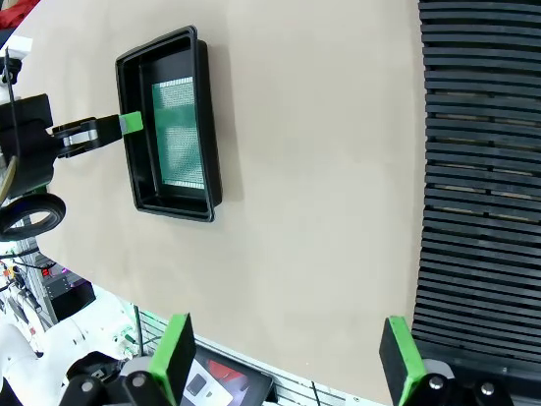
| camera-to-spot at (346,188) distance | 11.2 inches |
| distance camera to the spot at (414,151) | 9.6 inches |
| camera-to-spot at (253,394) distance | 23.8 inches |
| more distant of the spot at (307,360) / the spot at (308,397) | The spot at (308,397) |
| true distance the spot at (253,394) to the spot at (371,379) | 14.4 inches |
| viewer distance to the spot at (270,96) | 11.8 inches |
